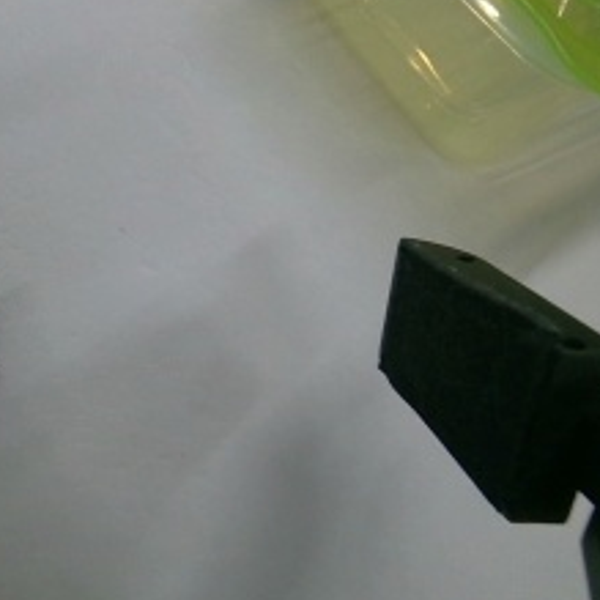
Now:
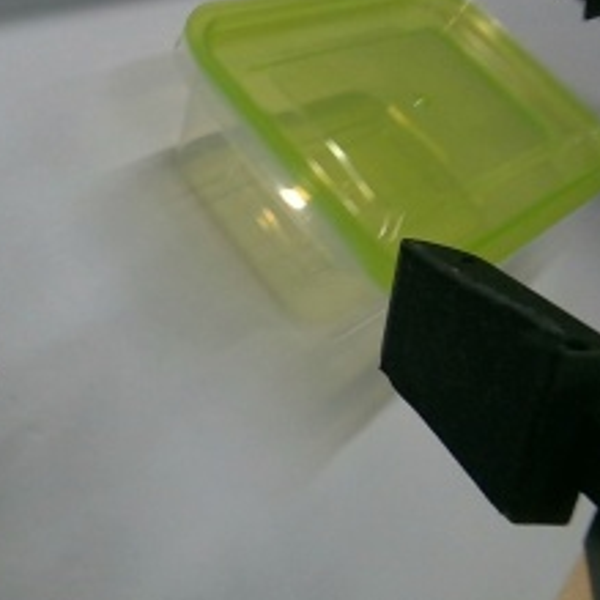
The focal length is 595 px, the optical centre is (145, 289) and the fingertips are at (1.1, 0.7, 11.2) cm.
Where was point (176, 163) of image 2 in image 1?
out of view
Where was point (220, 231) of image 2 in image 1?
[356, 61]
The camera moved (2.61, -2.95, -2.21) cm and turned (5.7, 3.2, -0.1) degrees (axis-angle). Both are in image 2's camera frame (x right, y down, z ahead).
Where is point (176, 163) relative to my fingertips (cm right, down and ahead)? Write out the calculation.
Same point in image 1: out of view, so can't triangulate
Depth by eye: about 21.7 cm
Right of the camera = (x - centre x) * depth / focal length = (176 - 145) * 21.7 / 595 = 1.1 cm
Down from the camera = (y - centre y) * depth / focal length = (163 - 289) * 21.7 / 595 = -4.6 cm
Offset = (right, down, depth) - fingertips = (1.1, -4.6, 21.7) - (1.1, 0.7, 11.2) = (0.0, -5.3, 10.5) cm
Between the fingers? no
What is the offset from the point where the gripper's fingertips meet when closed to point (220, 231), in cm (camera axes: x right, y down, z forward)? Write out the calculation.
Same point in image 1: (356, 61)
Lens distortion: small
With the camera's turn undone = (356, 61) rotated by (-5.7, -3.2, 0.1) degrees = (314, 130)
Parallax in y = 130 - 231 = -101 px
Pixels from centre = 130 - 289 = -159 px
Depth = (focal length * move down - pixels from centre * move ahead) / parallax = (595 * (-2.95) - (-159) * (-2.21)) / (-101) = (-1755.25 - 351.39) / (-101) = -2106.64 / (-101) = 20.9 cm
Right of the camera = (x - centre x) * depth / focal length = (220 - 145) * 20.9 / 595 = 2.6 cm
Down from the camera = (y - centre y) * depth / focal length = (231 - 289) * 20.9 / 595 = -2.0 cm
Offset = (right, down, depth) - fingertips = (2.6, -2.0, 20.9) - (1.1, 0.7, 11.2) = (1.5, -2.7, 9.7) cm
Between the fingers? no
